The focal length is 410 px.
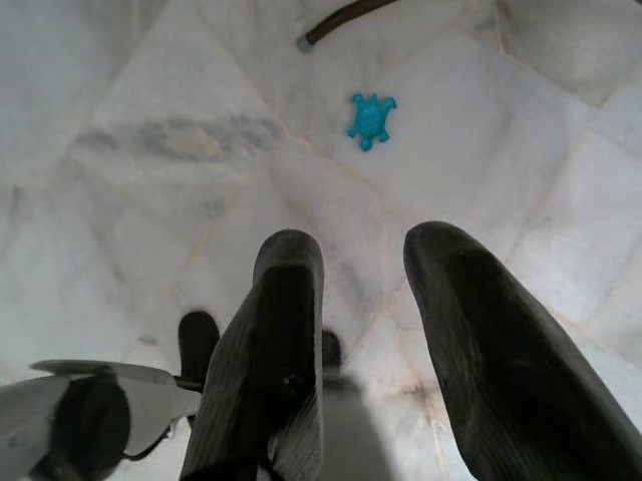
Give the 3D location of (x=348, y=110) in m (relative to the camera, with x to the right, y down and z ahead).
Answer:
(0.046, -0.205, 0.662)

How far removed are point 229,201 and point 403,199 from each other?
0.937ft

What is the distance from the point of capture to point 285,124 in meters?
0.676

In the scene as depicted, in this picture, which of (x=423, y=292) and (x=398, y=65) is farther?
(x=398, y=65)

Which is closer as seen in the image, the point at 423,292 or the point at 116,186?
the point at 423,292

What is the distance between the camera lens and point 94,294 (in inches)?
27.79

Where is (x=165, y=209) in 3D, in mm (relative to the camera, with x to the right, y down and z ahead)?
(-265, -46, 697)

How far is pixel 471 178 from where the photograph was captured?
2.083 ft

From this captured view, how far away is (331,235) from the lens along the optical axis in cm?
65.5

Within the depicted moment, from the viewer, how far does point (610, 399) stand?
0.061 m

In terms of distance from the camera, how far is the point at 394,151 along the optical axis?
649mm

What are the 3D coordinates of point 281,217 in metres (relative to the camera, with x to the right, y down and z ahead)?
(-0.063, -0.031, 0.667)

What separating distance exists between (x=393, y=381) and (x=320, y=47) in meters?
0.551

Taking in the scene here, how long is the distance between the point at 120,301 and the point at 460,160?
0.609 metres

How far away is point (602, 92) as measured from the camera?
0.622 m

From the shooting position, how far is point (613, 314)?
604mm

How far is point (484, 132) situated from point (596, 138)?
0.166m

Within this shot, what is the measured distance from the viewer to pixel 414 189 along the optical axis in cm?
64.2

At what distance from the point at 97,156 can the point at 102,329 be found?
30.3 centimetres

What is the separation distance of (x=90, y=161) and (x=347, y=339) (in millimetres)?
546

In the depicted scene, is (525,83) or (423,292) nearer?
(423,292)
